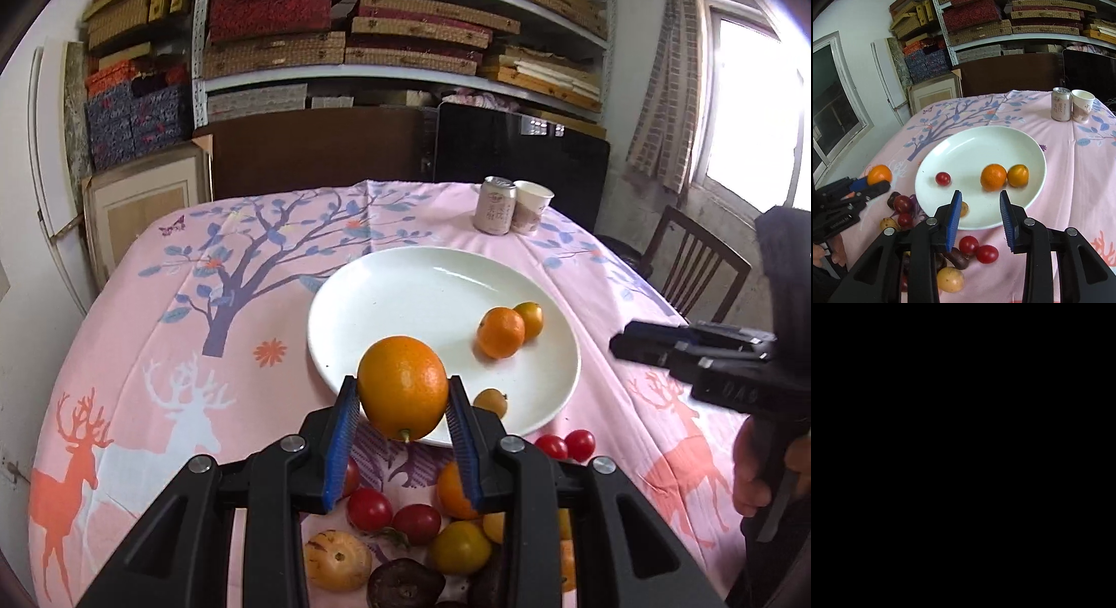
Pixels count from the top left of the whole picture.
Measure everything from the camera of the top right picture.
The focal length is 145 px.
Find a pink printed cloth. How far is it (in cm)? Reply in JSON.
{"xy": [1097, 174], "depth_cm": 21.1}
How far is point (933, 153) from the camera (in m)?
0.33
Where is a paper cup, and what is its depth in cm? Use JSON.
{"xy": [1082, 105], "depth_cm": 30.1}
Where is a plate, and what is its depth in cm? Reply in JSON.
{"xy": [971, 148], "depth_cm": 34.9}
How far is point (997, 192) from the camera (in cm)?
24.8
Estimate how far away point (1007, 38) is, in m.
0.81
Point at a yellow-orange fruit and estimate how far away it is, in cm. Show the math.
Position in the image: (1018, 175)
Endpoints: (1018, 164), (1018, 187)
Span in pixels = 187 − 164 = 23 px
Real span ≈ 3.9 cm
Depth = focal length × real span ÷ span in pixels = 145 × 3.9 ÷ 23 = 24.6 cm
